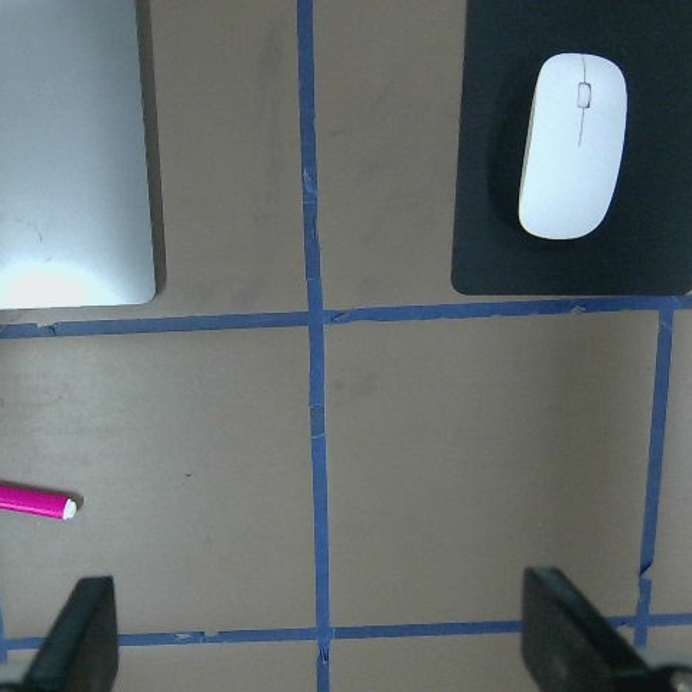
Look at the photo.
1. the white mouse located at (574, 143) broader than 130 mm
No
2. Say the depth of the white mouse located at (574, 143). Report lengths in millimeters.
Approx. 413 mm
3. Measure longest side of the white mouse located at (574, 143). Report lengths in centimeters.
Approx. 11.2 cm
